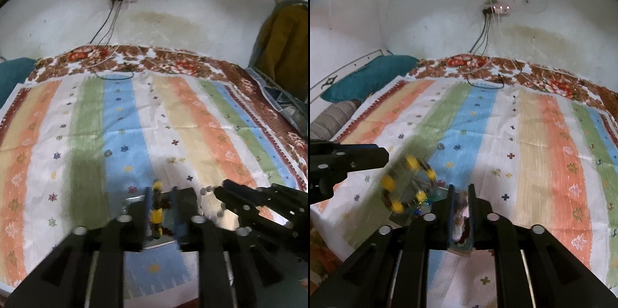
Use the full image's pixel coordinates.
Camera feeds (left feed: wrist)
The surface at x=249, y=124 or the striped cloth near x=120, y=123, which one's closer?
The striped cloth near x=120, y=123.
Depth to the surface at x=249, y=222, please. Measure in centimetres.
10.1 cm.
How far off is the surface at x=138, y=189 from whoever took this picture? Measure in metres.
0.317 m.
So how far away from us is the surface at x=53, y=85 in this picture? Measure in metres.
0.502 m.
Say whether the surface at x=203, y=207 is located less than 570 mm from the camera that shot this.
Yep.
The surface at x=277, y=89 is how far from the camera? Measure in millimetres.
781 mm.
